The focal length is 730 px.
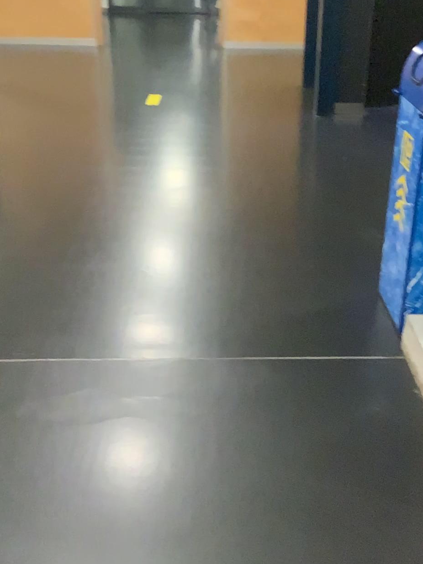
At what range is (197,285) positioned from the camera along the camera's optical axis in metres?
3.18

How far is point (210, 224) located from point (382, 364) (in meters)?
1.50

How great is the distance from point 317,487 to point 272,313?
39.9 inches

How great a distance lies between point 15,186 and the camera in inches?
174

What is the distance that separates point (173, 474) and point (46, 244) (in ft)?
5.90

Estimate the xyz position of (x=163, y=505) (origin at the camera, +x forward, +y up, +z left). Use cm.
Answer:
(199, -60, 13)

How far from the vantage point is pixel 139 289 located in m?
3.15

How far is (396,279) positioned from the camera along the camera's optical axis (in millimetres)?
2714

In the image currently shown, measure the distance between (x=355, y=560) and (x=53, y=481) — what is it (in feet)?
2.81

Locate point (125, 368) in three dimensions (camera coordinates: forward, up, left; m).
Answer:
(2.61, -0.31, 0.30)

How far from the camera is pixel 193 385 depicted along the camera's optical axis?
8.24 feet

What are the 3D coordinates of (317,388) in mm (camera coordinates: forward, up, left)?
(2484, -365, -362)

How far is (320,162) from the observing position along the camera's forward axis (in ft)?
16.0

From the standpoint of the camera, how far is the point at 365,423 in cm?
231

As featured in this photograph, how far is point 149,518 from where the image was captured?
76.7 inches

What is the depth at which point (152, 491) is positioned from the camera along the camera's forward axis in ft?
6.69
